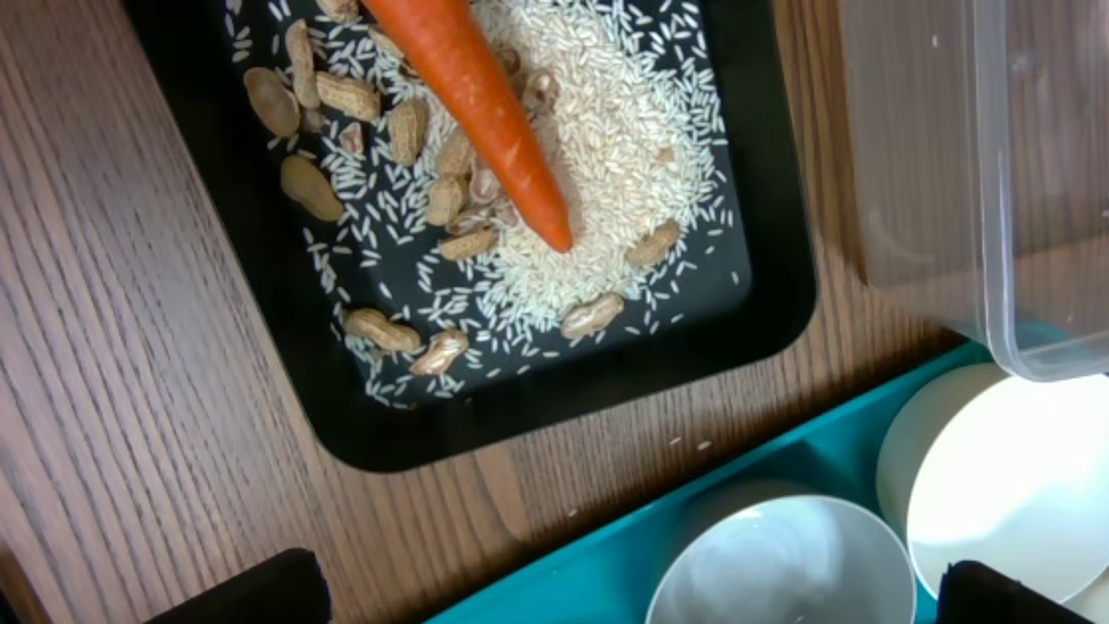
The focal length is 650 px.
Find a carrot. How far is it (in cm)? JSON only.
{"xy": [484, 109], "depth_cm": 20.7}
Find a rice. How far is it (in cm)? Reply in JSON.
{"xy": [591, 179], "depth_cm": 24.0}
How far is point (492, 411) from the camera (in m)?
0.25
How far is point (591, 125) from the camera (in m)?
0.24
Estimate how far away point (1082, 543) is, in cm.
29.7
